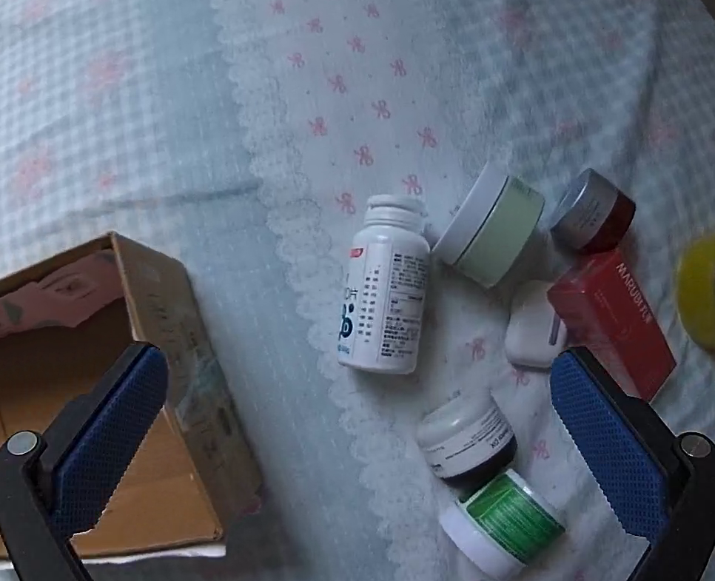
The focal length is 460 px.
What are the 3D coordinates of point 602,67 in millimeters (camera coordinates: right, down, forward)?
(206, -177, 305)

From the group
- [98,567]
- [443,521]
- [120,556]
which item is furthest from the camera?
[98,567]

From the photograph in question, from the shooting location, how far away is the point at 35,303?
0.239 metres

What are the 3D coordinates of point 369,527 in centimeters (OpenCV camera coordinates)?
(0.8, 17.0, 29.3)

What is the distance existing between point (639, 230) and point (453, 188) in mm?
150

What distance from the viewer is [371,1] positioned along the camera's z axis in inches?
12.63

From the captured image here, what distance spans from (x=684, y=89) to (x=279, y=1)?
1.211 feet

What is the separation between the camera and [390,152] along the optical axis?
311mm

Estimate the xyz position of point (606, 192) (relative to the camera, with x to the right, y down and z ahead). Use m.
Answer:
(0.162, -0.058, 0.260)

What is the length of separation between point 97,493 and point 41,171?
1.175 ft

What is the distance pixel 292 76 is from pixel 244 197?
102mm

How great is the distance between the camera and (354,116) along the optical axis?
1.030ft

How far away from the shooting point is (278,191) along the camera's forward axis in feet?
1.025

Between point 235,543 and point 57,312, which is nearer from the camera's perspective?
point 57,312

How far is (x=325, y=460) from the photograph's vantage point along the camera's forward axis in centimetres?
30.1

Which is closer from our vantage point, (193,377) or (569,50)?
(193,377)

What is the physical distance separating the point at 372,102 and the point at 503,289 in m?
0.165

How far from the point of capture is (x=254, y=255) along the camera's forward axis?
1.023 feet

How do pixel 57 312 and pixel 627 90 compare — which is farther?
pixel 627 90

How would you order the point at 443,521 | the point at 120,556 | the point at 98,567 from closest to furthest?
the point at 120,556
the point at 443,521
the point at 98,567

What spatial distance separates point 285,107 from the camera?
1.038ft

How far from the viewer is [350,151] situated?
0.312 meters

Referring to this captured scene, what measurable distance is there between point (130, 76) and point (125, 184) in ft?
0.331
